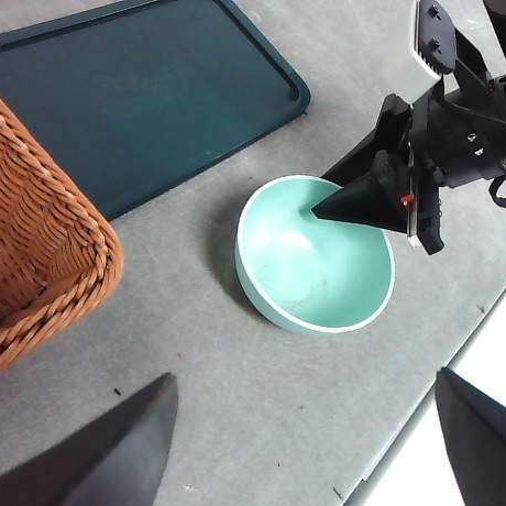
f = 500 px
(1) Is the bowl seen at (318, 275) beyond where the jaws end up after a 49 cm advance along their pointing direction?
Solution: No.
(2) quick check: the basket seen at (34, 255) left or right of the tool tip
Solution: Left.
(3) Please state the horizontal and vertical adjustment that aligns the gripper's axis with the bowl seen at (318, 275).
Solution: 0.7 cm right, then 7.6 cm down.
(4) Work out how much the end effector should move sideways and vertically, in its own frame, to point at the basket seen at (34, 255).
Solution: 16.6 cm left, then 3.0 cm down.
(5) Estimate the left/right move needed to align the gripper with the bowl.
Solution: 0.7 cm right.
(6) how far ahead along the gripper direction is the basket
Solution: Around 18.0 cm.
